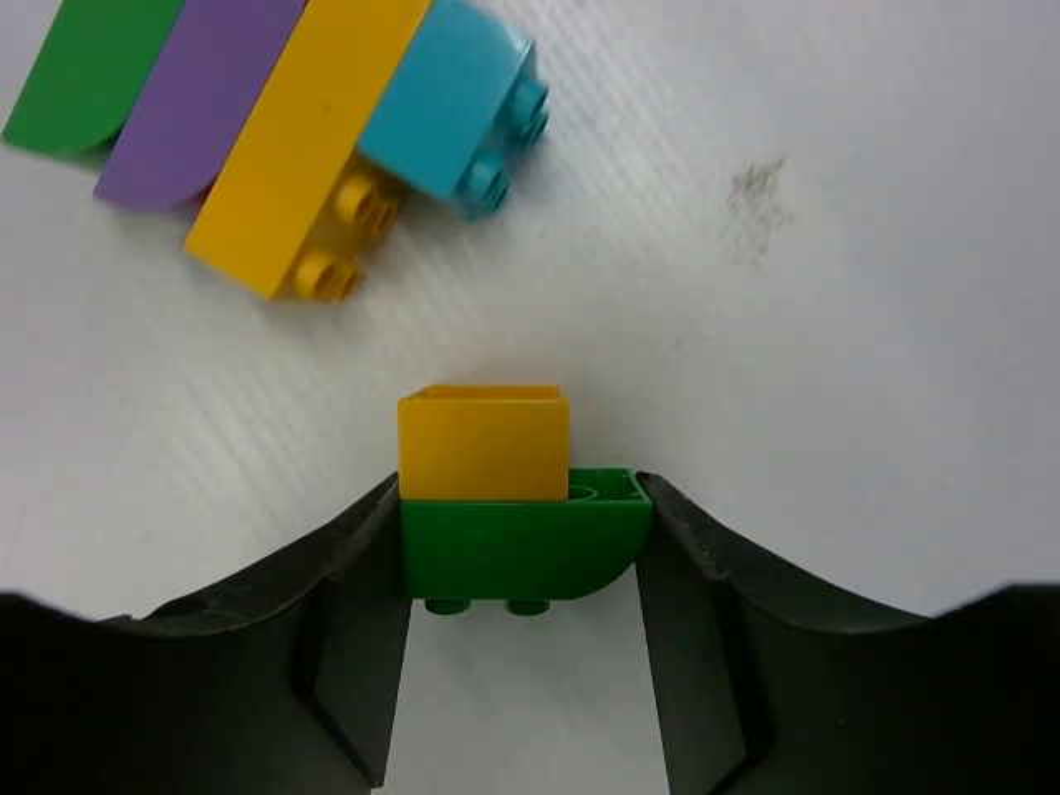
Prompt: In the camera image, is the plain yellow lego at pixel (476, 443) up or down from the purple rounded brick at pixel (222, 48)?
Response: down

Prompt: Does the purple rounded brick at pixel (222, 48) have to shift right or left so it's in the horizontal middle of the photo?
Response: right

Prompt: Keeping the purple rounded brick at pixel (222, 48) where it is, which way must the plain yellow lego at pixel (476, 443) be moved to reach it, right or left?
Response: left

